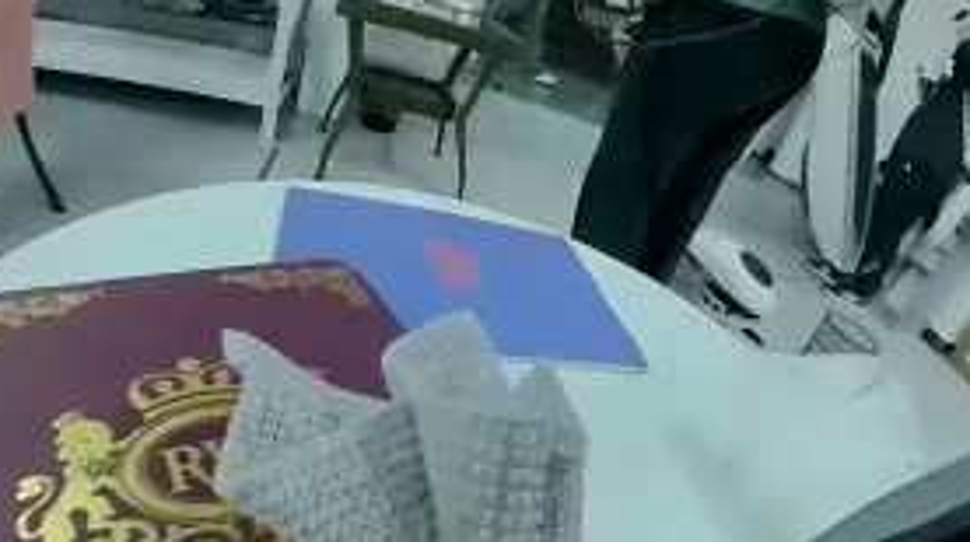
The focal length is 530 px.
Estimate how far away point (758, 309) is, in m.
1.69
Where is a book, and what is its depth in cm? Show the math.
Location: (435, 264)
Endpoints: (279, 242), (615, 312)
Apparent size = sqrt((615 - 279)^2 + (312 - 242)^2) = 343 px
Real size ≈ 21.1 cm
Distance = focal length * real size / apparent size = 530 * 21.1 / 343 = 32.6 cm
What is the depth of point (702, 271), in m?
1.82
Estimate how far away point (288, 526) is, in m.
0.07
